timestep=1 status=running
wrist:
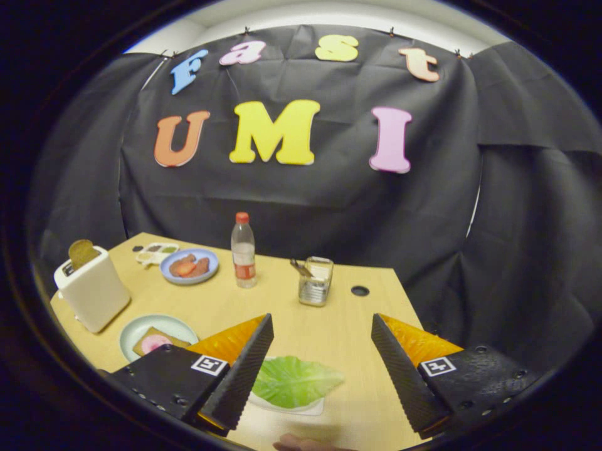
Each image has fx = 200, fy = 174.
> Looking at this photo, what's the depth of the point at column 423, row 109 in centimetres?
about 57.3cm
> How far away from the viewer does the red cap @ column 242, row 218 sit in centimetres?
about 48.0cm
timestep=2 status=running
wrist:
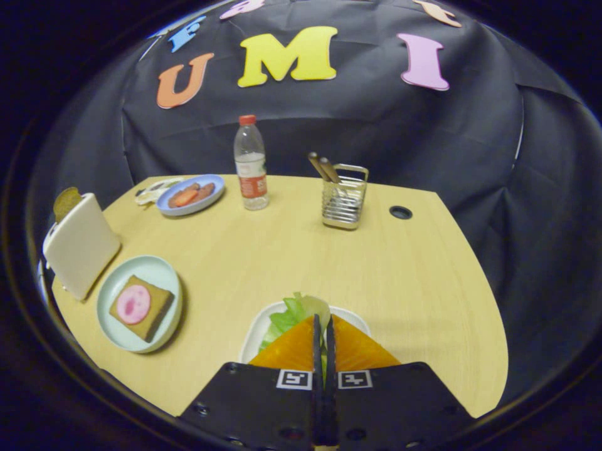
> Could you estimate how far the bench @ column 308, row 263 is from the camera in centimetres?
about 31.1cm
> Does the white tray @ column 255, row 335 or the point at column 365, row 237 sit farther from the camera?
the point at column 365, row 237
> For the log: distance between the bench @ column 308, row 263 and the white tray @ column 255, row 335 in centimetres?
about 15.4cm
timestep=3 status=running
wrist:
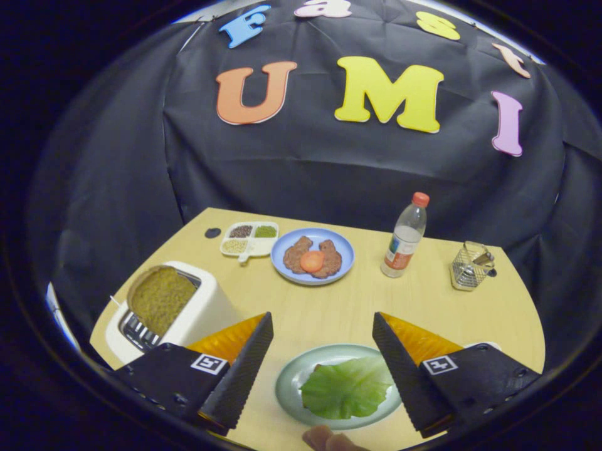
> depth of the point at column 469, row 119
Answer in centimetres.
about 40.5cm
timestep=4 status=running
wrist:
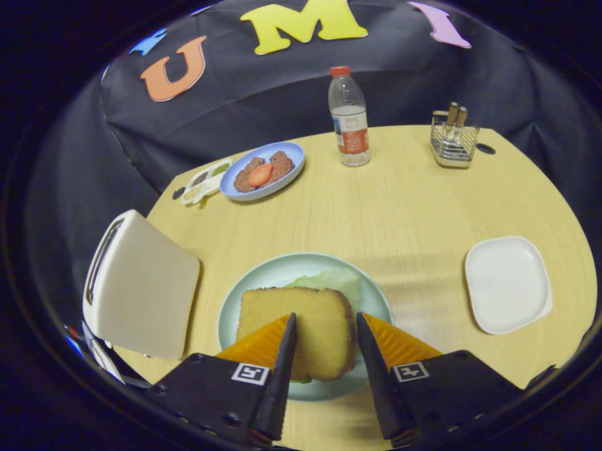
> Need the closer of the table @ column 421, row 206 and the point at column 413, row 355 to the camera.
the point at column 413, row 355
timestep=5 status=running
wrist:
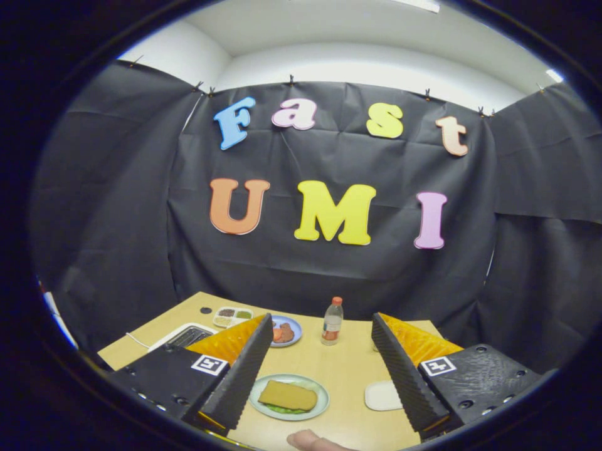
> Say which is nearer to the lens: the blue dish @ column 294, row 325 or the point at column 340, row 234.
the blue dish @ column 294, row 325
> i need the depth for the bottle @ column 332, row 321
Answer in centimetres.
about 57.7cm
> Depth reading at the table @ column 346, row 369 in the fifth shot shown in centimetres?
about 45.3cm
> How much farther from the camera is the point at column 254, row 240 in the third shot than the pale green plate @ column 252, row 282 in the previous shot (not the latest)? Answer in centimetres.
29.2cm
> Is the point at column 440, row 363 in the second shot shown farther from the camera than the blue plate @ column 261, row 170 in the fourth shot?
no
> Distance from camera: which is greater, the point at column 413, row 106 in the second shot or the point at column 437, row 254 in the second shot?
the point at column 413, row 106 in the second shot
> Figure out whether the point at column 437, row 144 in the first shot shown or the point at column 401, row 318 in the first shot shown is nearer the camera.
the point at column 401, row 318 in the first shot shown
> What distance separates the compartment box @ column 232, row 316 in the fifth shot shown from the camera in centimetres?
about 71.3cm
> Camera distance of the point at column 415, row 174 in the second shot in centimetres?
about 61.8cm
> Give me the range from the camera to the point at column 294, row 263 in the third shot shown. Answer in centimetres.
about 46.2cm
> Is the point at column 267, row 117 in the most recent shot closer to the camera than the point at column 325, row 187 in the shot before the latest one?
no
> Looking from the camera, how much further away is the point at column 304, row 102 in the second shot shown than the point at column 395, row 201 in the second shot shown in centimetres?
about 10.7cm
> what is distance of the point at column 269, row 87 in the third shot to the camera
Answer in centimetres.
about 54.9cm
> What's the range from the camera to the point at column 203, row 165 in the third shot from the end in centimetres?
about 74.1cm
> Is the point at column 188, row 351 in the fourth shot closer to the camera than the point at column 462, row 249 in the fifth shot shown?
yes
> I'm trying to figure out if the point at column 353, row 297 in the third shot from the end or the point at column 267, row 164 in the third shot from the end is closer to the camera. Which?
the point at column 353, row 297 in the third shot from the end
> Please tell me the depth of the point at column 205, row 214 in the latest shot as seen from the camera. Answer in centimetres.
about 97.9cm
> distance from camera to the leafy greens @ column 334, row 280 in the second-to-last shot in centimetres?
about 21.3cm
